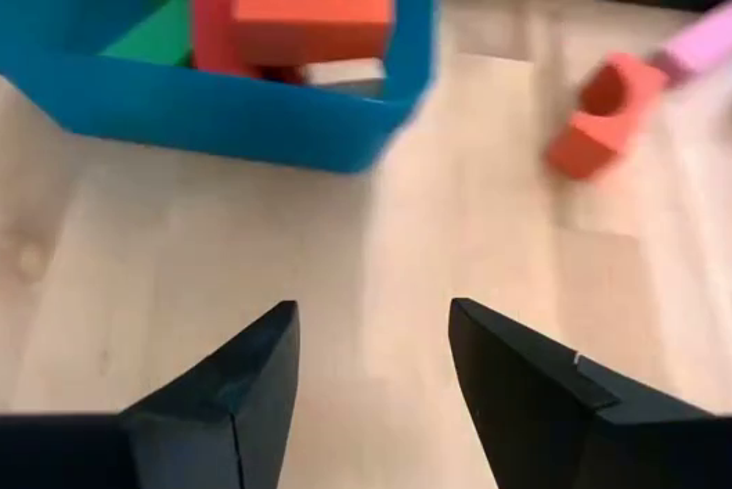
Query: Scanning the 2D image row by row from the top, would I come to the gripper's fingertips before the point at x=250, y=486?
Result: Yes.
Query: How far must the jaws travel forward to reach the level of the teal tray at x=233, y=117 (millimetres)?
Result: The teal tray at x=233, y=117: 97 millimetres.
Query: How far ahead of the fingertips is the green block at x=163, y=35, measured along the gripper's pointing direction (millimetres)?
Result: It's 134 millimetres.
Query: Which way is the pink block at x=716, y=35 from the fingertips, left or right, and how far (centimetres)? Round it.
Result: Estimate: 22 centimetres right.
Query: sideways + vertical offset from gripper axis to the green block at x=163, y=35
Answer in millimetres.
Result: Go 87 millimetres left and 75 millimetres up.
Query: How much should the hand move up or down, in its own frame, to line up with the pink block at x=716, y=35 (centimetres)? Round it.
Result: Move the gripper 8 centimetres up.
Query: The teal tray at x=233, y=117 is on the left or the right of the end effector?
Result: The answer is left.
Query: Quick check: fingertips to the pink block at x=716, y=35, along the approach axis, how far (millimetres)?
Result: Looks like 194 millimetres.
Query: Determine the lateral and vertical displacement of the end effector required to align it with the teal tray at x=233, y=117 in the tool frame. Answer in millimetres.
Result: It's 49 millimetres left and 40 millimetres up.
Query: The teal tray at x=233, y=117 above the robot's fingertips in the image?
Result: Yes.
